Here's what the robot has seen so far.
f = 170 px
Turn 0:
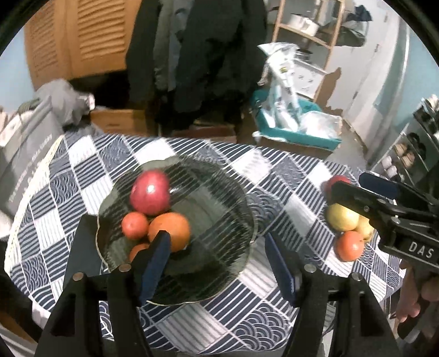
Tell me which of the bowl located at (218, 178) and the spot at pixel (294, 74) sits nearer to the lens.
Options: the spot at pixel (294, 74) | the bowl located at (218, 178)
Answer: the bowl located at (218, 178)
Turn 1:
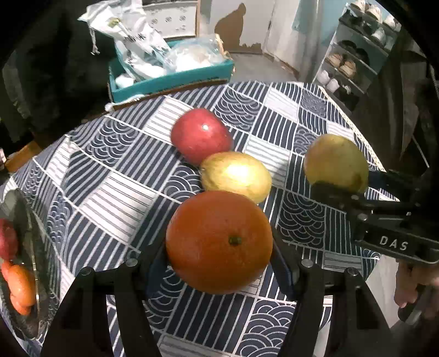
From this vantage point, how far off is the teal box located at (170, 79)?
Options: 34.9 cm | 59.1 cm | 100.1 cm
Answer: 34.9 cm
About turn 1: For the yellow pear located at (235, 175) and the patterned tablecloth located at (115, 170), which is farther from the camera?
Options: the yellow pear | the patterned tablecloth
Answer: the patterned tablecloth
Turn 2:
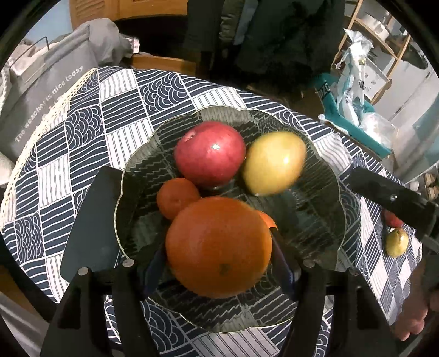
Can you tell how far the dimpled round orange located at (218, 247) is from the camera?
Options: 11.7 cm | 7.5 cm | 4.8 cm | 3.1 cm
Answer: 7.5 cm
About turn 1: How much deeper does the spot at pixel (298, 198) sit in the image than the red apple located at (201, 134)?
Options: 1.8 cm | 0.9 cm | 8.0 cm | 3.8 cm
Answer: 3.8 cm
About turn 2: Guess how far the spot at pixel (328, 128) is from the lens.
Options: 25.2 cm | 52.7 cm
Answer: 25.2 cm
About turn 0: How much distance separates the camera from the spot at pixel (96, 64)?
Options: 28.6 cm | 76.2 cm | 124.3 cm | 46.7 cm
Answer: 46.7 cm
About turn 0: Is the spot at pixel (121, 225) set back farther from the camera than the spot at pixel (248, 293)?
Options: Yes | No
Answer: Yes
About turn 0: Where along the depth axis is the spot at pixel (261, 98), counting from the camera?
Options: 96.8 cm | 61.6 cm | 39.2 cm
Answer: 61.6 cm
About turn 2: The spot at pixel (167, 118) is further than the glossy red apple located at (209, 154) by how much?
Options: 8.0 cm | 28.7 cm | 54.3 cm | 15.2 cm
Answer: 8.0 cm
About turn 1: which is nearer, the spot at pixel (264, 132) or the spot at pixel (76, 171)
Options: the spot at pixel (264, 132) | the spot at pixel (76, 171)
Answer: the spot at pixel (76, 171)
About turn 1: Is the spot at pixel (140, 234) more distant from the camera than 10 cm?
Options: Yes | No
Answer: Yes
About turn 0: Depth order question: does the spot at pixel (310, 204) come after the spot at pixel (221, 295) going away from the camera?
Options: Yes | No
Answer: Yes
